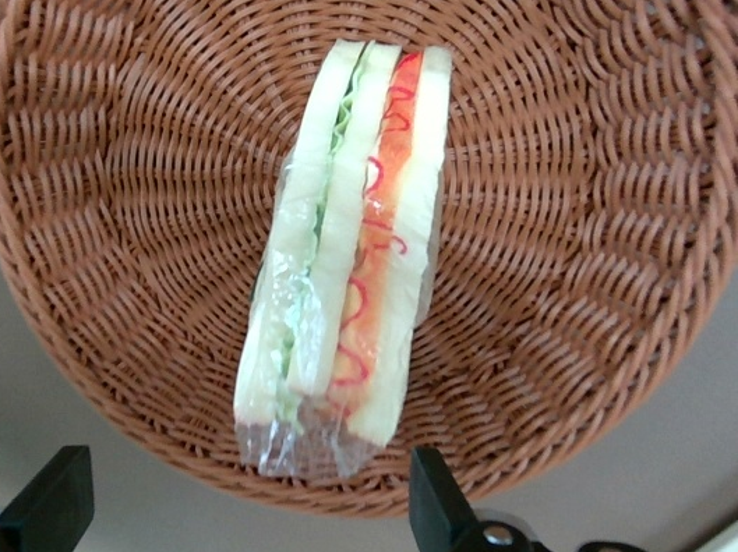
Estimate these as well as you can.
Input: Going by the photo, to move the sandwich located at column 348, row 261 to where the basket located at column 98, row 191 is, would you go right or left?
Output: Left.
Input: If the robot picked up the basket located at column 98, row 191 and set it down at the sandwich located at column 348, row 261, would the object move farther from the camera or closer to the camera?
Output: Closer.
